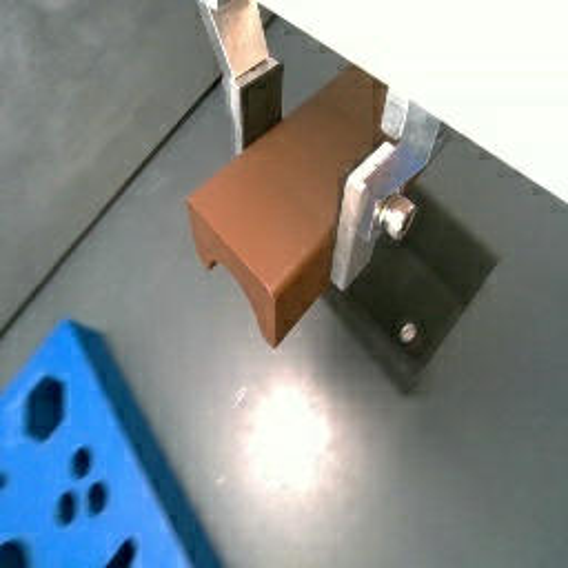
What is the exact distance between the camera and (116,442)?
0.275 m

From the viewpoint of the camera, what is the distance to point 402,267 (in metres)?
0.307

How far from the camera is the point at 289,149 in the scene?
149mm

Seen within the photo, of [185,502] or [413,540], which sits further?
[185,502]

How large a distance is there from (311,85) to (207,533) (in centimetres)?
35.2

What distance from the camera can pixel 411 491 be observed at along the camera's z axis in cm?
26.9

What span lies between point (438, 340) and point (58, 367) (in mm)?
326

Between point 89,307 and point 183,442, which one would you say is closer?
point 183,442

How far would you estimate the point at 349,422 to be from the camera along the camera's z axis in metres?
0.291

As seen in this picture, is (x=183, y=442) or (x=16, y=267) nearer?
(x=183, y=442)

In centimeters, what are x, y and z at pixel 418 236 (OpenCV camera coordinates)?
(12.2, -3.3, 30.0)

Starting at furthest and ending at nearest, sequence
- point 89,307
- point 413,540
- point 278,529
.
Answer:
point 89,307 > point 278,529 > point 413,540

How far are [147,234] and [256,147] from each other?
26.8 centimetres

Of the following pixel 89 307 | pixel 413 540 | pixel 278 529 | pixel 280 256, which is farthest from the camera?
pixel 89 307

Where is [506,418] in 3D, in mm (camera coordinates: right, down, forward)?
(179, 77, 268)

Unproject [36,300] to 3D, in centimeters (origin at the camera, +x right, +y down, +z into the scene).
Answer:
(-27.3, 1.2, 38.9)

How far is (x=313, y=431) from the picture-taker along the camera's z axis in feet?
0.967

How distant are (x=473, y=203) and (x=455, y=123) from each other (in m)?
0.286

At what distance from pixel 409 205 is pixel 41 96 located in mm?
393

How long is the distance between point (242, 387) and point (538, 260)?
268 millimetres

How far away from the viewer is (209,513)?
0.968ft

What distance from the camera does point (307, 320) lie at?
0.320m

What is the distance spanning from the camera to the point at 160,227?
0.380 metres
